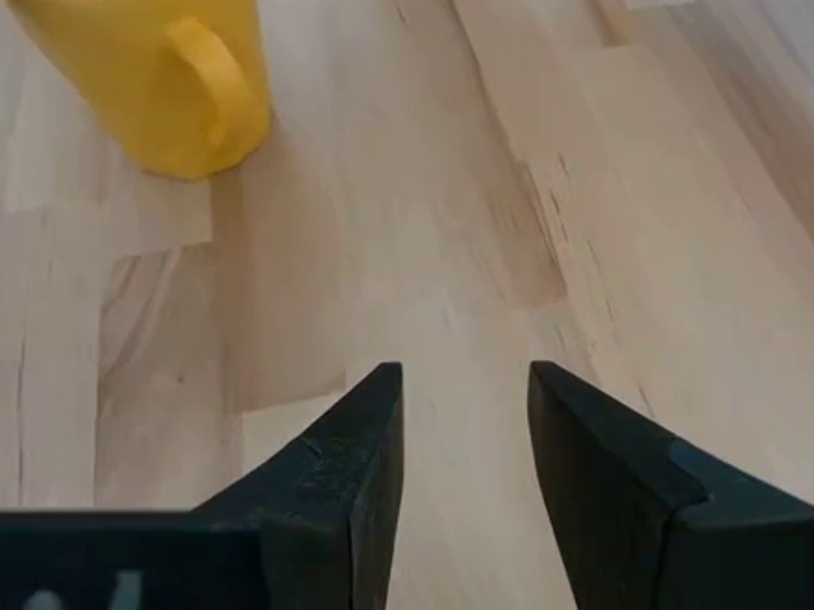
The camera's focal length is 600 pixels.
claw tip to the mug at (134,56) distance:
18 cm
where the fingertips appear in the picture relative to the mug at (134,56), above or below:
below
